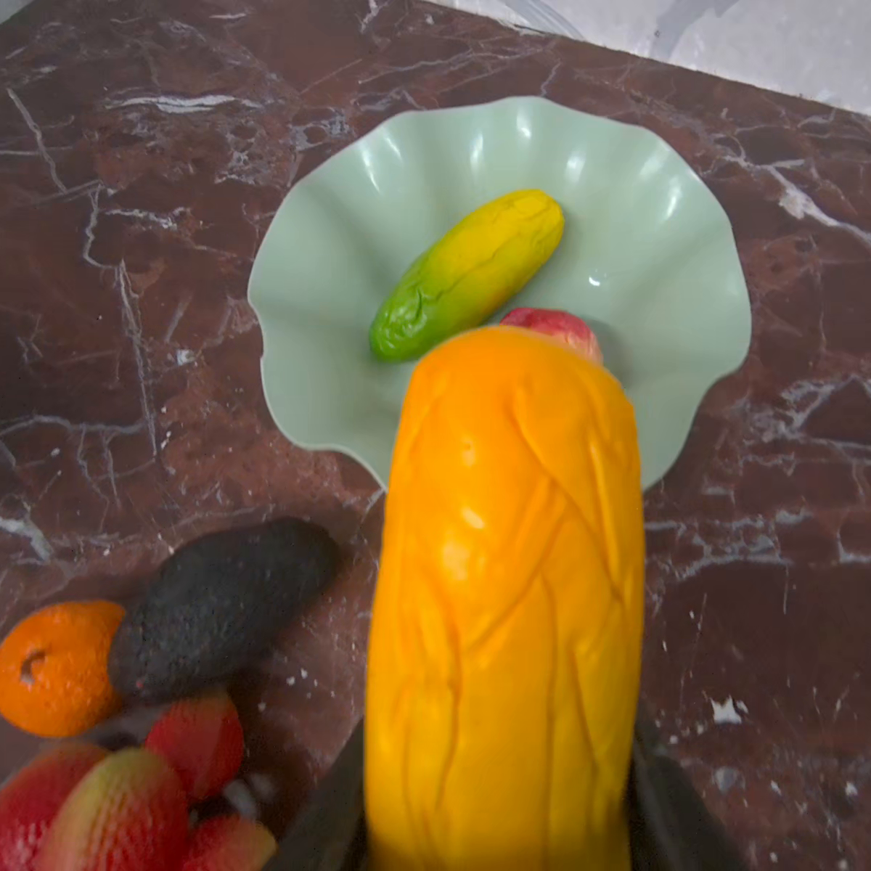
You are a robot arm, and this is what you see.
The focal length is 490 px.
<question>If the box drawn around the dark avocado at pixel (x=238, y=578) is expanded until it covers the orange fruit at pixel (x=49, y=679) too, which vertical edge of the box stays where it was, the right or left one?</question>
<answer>Right.</answer>
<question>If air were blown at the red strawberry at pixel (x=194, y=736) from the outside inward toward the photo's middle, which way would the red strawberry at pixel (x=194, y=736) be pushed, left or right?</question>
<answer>Right.</answer>
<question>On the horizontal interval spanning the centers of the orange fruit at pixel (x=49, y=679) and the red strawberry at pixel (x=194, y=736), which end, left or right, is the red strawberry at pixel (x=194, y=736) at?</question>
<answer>Right.</answer>
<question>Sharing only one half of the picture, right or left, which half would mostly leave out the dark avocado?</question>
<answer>Right.</answer>
